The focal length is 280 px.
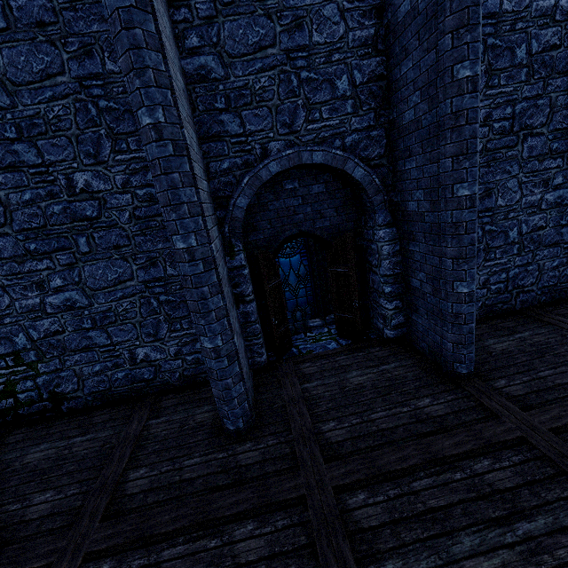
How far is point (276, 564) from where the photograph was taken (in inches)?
115

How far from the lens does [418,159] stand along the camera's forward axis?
4.80 m

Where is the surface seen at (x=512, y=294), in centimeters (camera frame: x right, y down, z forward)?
(549, 25, 682)

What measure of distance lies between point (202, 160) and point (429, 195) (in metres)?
3.93

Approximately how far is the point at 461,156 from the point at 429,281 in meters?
2.12

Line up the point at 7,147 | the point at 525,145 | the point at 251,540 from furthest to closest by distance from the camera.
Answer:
the point at 525,145, the point at 7,147, the point at 251,540

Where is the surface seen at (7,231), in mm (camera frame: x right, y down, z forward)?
(-4939, -943, 5074)

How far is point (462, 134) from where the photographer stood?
3.91 meters

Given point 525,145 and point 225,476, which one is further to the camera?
point 525,145

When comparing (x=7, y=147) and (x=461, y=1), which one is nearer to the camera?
(x=461, y=1)

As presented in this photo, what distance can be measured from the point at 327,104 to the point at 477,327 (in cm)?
582

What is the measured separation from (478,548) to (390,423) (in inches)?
66.0

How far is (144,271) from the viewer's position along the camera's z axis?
555 centimetres

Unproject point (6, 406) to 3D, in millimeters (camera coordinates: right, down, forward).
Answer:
(-5756, 2551, 5895)

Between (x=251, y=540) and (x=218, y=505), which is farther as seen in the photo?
(x=218, y=505)

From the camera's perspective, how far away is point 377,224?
587 cm

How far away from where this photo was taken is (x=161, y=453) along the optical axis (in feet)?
15.1

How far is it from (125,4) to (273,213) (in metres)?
3.80

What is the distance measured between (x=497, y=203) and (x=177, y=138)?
6519 millimetres

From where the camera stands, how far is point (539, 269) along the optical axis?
674cm

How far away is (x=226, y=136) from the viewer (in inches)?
202

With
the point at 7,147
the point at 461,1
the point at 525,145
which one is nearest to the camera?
the point at 461,1

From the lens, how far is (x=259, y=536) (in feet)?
10.5
